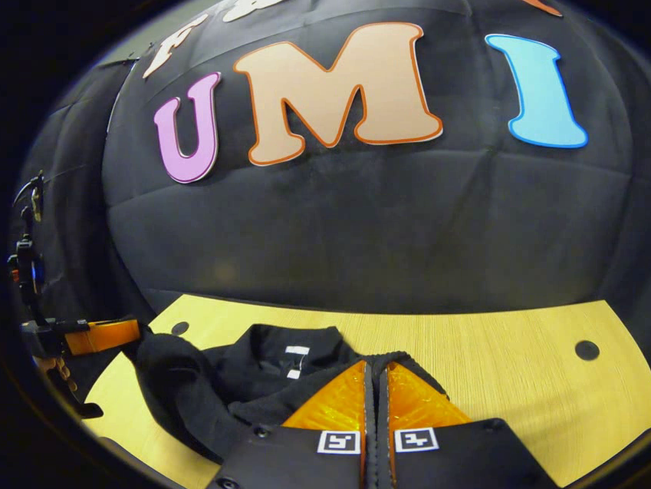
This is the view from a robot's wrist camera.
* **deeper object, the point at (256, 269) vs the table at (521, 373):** the point at (256, 269)
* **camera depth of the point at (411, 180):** 374 millimetres
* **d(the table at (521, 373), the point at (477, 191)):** 314 millimetres
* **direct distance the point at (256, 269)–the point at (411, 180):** 367 millimetres
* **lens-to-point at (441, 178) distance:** 357 millimetres
